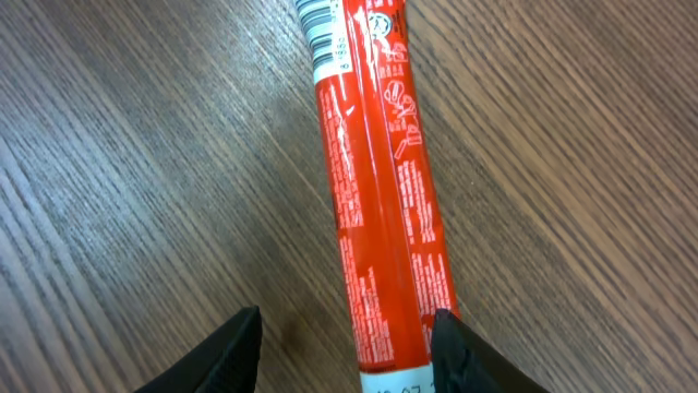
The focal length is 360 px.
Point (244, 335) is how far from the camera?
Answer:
approx. 81 mm
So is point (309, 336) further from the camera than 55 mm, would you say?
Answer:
yes
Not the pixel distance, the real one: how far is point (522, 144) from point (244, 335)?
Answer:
approx. 94 mm
